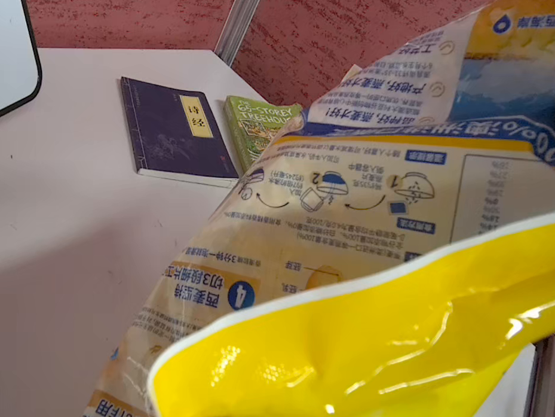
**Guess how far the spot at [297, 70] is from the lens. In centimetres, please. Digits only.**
79.5

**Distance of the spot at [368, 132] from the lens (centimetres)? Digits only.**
18.2

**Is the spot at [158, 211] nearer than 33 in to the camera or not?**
Yes

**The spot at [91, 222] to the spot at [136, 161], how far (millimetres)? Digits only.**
111

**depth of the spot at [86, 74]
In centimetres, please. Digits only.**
51.8

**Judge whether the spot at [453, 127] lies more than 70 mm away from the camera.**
Yes

